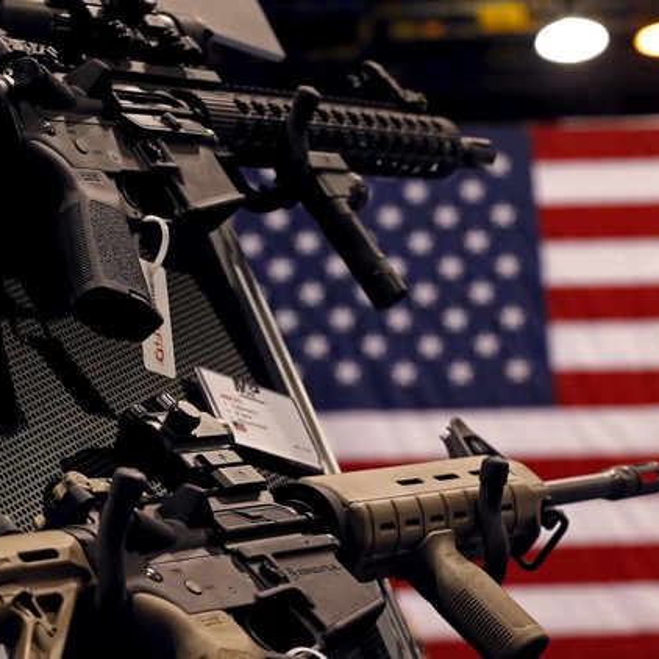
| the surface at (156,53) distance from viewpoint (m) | 1.79 |
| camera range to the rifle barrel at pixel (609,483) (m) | 1.87 |
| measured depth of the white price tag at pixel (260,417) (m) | 1.80 |
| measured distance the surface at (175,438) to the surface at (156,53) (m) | 0.32 |
